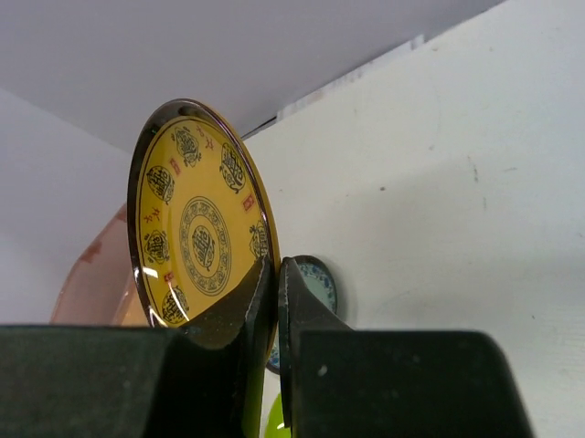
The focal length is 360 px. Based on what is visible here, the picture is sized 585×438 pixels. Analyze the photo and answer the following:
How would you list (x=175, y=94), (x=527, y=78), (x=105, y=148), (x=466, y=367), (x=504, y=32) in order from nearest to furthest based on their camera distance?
(x=466, y=367), (x=527, y=78), (x=504, y=32), (x=175, y=94), (x=105, y=148)

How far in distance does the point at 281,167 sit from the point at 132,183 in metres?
0.415

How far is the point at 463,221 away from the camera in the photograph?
0.354 meters

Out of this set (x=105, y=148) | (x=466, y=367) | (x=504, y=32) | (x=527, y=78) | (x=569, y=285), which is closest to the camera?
(x=466, y=367)

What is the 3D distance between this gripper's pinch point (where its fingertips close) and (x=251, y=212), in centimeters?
3.1

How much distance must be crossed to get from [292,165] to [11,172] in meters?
0.655

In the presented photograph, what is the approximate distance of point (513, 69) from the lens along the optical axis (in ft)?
1.247

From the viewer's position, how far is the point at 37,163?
0.831 metres

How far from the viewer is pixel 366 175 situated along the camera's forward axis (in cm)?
47.6

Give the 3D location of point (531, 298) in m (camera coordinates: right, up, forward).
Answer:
(0.193, -0.060, 0.286)

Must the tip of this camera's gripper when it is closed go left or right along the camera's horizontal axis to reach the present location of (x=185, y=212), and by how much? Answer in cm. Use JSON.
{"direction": "left", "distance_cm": 5.8}

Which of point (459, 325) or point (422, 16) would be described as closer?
point (459, 325)

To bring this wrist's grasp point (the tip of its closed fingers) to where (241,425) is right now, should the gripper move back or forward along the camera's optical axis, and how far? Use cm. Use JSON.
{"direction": "back", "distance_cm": 8.3}

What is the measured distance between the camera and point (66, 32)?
62.9 cm

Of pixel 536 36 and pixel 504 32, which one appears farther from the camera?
pixel 504 32

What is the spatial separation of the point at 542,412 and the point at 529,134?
0.243m

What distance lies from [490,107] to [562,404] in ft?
0.945

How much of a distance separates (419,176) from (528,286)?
0.171m

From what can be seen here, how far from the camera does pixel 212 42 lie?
60.7 cm

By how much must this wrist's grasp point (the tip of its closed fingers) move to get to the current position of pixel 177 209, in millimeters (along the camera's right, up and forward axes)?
(-64, 26, 71)

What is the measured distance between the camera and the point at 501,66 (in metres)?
0.393

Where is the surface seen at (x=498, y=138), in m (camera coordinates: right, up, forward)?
(0.210, 0.088, 0.362)

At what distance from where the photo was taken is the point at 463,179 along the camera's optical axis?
0.372 metres

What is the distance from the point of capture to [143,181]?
0.234 meters

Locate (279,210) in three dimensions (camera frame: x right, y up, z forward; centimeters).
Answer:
(-2.2, 2.3, 59.0)

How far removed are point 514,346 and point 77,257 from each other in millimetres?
907

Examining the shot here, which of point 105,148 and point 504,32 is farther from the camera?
point 105,148
